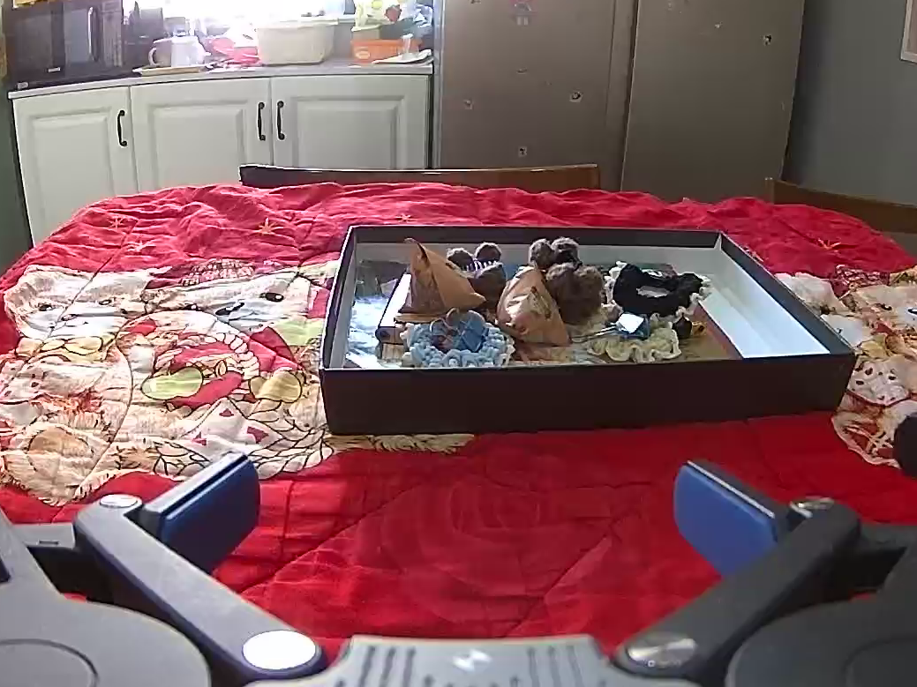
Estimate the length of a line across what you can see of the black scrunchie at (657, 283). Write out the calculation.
True span ≈ 5.7 cm
Edges: (611, 289), (695, 293)
Span in the image = √((695 − 611)² + (293 − 289)²) = 84 px
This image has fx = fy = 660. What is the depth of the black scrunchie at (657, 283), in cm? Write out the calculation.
Distance = focal length × true span / span in the image = 660 × 5.7 / 84 = 44.8 cm
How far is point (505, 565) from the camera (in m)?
0.265
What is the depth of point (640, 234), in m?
0.545
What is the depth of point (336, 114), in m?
1.802
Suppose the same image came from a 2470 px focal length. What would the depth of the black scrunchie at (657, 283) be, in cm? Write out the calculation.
Distance = focal length × true span / span in the image = 2470 × 5.7 / 84 = 167.6 cm
